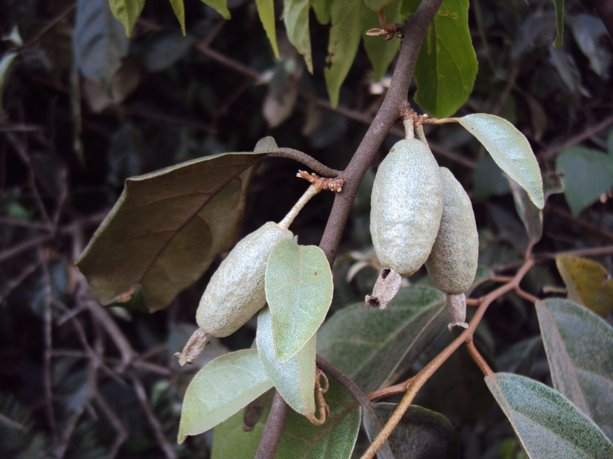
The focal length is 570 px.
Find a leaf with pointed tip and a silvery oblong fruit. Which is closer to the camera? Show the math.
Leaf with pointed tip: at (168, 227), depth ≈ 9.6 cm
Silvery oblong fruit: at (406, 206), depth ≈ 7.5 cm
Comparison: 7.5 < 9.6
Answer: silvery oblong fruit
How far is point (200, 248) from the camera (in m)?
0.10
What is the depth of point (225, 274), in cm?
8.0
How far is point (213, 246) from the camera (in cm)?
10.4
